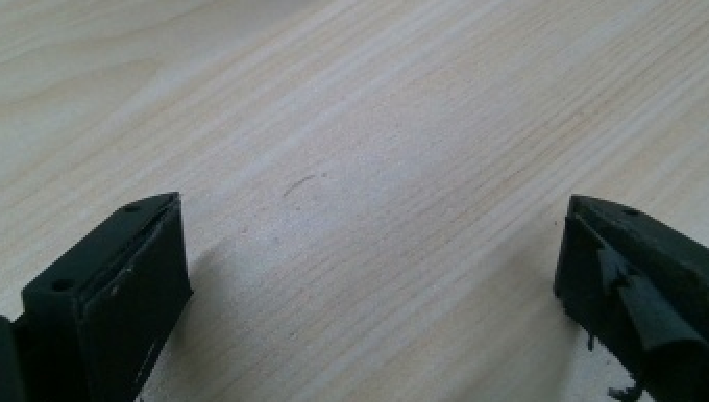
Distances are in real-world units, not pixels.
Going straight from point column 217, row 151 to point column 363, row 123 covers 3.9 cm.
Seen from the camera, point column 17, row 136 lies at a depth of 11.7 cm.
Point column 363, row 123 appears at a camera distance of 12.2 cm.
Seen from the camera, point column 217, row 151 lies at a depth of 11.7 cm.
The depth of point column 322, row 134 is 12.0 cm.
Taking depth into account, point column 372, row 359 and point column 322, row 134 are 5.8 cm apart.
